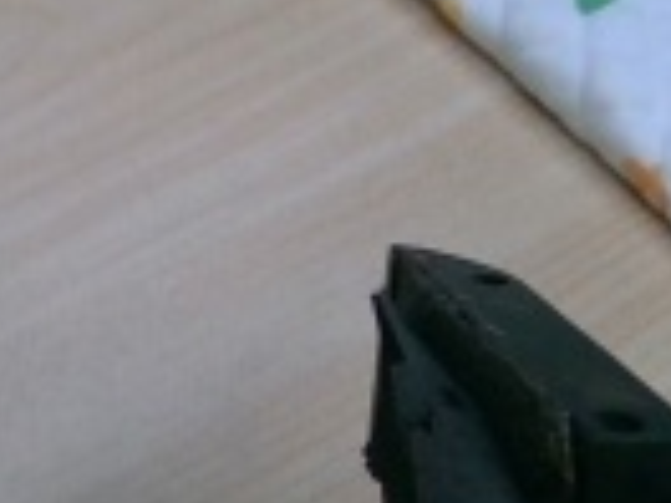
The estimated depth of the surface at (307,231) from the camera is 160 mm.
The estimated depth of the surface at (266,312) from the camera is 150 mm.
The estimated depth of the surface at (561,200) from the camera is 176 mm.
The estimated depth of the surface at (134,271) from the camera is 148 mm.
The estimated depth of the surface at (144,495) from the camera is 131 mm.
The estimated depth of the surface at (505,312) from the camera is 94 mm.
